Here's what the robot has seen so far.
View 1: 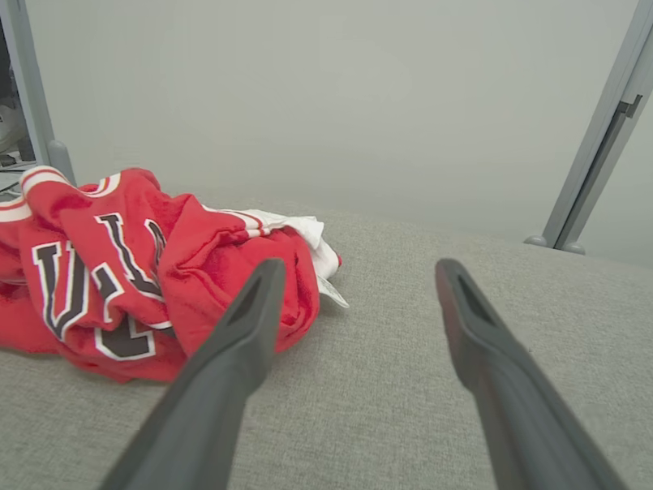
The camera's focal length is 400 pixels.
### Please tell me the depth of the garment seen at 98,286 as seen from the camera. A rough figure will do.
199 mm

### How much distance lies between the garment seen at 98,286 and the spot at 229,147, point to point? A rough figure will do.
585 mm

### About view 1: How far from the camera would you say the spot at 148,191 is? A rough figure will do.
275 mm

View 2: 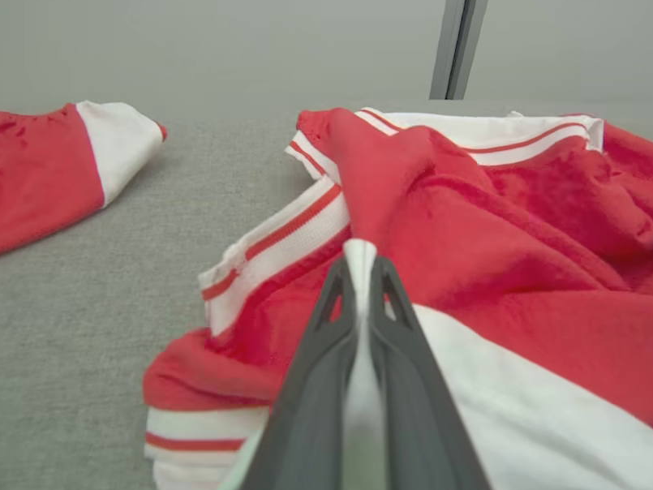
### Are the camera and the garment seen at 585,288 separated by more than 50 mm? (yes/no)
Yes

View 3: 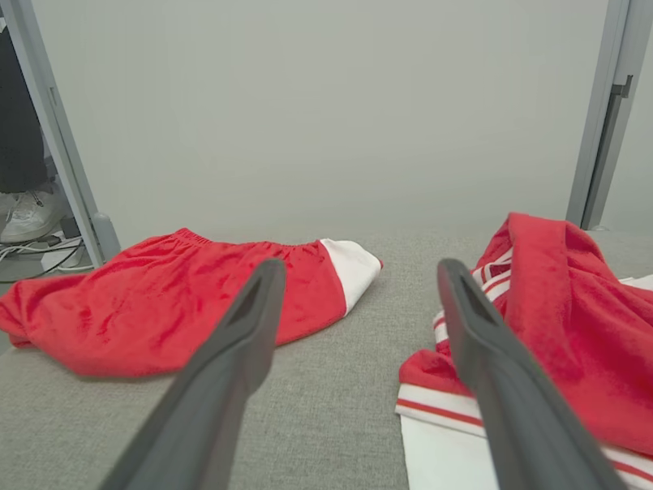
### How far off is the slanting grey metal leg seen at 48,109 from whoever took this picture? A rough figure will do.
842 mm

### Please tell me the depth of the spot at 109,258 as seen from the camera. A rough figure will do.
977 mm

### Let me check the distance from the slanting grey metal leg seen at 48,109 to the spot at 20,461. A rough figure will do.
814 mm

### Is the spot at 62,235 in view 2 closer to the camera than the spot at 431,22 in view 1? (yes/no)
Yes

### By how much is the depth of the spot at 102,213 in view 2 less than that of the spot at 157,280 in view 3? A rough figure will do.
108 mm

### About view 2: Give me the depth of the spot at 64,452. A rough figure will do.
134 mm

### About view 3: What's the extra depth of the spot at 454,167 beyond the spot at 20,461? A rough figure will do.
447 mm

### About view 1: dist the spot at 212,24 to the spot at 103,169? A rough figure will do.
388 mm

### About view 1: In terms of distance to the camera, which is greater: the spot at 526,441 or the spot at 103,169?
The spot at 103,169

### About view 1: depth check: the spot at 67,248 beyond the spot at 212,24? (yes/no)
No

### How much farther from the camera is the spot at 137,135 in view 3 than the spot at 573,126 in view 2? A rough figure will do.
623 mm

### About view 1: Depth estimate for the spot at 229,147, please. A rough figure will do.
746 mm

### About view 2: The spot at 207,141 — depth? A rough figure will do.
289 mm

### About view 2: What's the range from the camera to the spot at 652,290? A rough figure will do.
142 mm

